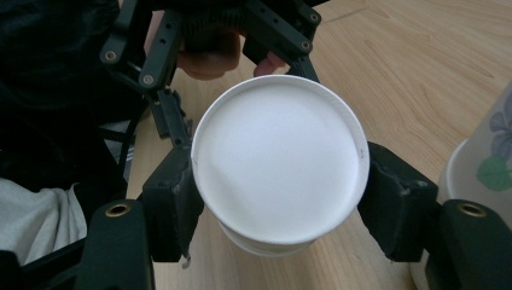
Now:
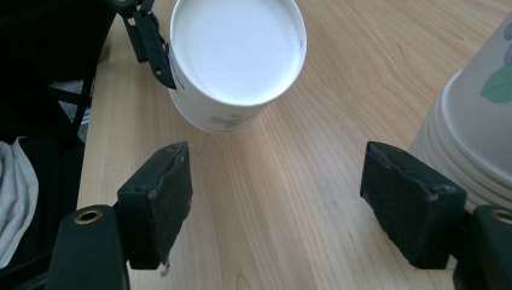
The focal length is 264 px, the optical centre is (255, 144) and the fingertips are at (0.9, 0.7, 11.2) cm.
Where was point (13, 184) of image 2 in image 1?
[67, 230]
